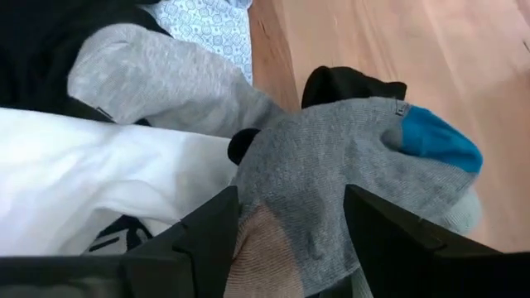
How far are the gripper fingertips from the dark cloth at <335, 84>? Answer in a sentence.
Distance from the claw tips to the dark cloth at <335, 84> is estimated at 0.092 m.
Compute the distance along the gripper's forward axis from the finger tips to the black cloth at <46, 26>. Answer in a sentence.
Along where the gripper points, the separation between its tips and the black cloth at <46, 26> is 0.046 m.
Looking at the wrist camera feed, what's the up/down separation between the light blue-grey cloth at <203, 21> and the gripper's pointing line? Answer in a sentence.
To line the gripper up with the light blue-grey cloth at <203, 21> in its own frame, it must move 0.075 m up.
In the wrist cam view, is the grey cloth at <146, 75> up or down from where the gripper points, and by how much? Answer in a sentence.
In the gripper's frame, the grey cloth at <146, 75>'s up/down displacement from the approach line is 0.043 m up.
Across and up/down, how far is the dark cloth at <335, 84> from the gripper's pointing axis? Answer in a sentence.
To line the gripper up with the dark cloth at <335, 84> in its own frame, it should move 0.031 m right and 0.035 m up.
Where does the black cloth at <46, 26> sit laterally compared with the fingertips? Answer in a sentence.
With respect to the gripper tips, the lateral displacement of the black cloth at <46, 26> is 0.119 m left.
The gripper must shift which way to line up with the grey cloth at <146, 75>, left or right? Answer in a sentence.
Horizontally, the grey cloth at <146, 75> is offset from the gripper to the left.
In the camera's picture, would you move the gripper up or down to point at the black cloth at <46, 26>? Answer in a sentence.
Per the wrist feed, pointing the jaws at the black cloth at <46, 26> needs a move up.
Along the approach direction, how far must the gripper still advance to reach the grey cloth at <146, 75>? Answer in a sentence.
To be level with the grey cloth at <146, 75>, the gripper must still advance 0.043 m.
